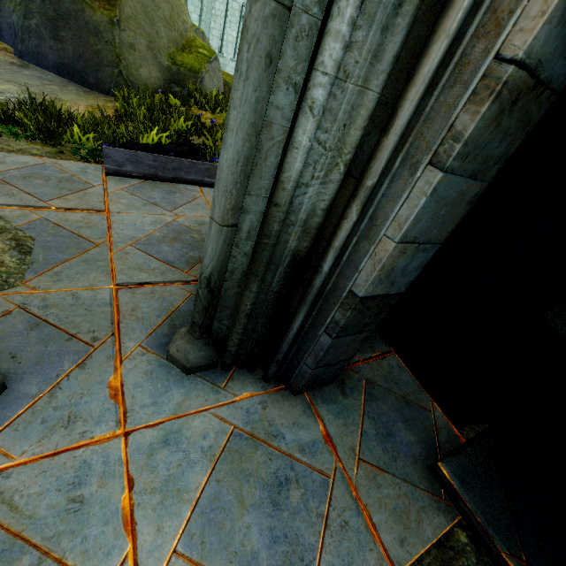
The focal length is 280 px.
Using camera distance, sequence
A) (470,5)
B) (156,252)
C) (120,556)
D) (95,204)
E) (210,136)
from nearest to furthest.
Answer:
(470,5) < (120,556) < (156,252) < (95,204) < (210,136)

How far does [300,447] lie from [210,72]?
11200 mm

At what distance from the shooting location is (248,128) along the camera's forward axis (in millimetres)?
1042

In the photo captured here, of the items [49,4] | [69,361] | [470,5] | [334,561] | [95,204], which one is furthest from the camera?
[49,4]

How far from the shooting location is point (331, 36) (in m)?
0.85

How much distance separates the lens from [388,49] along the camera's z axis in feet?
2.89

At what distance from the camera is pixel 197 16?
17594 mm

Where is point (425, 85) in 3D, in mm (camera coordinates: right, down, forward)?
(450, -622, 891)

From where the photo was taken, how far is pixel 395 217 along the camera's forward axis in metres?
1.15

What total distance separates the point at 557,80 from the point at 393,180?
22.3 inches

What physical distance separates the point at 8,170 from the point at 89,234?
1.25 metres

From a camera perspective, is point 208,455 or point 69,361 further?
point 69,361

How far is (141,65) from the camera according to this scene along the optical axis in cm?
752

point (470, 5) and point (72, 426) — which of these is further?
point (72, 426)

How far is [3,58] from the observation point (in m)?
6.69

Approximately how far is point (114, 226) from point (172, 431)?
200cm

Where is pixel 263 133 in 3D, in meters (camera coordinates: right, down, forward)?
(-0.08, -0.57, 1.08)

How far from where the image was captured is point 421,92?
0.90m

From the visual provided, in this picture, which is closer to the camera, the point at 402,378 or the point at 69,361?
the point at 69,361

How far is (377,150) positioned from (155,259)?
2117 mm

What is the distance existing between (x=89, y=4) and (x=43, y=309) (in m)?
8.96

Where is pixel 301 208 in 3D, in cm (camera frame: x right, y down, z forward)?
(8, -32, 122)

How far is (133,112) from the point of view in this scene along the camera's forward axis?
4.97 meters
